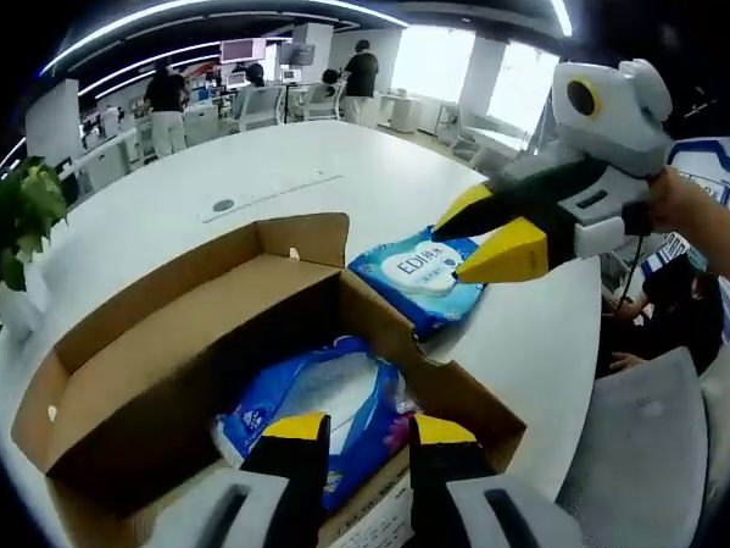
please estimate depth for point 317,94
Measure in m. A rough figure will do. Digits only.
2.31
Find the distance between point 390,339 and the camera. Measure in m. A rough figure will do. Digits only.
0.15
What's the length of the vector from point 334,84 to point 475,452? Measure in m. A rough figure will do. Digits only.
3.11
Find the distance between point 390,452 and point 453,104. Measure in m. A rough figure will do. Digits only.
4.59
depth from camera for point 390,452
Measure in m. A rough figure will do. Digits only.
0.14
